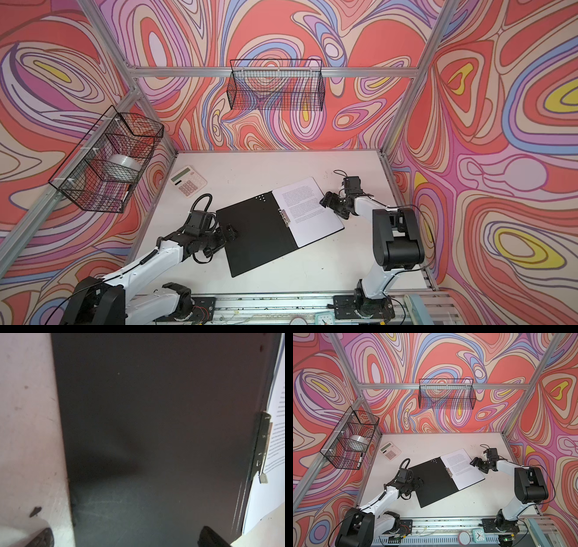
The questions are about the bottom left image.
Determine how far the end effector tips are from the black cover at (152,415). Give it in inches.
3 inches
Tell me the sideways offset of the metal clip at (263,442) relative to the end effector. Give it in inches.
Right 9 inches
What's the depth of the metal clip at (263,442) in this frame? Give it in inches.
9 inches
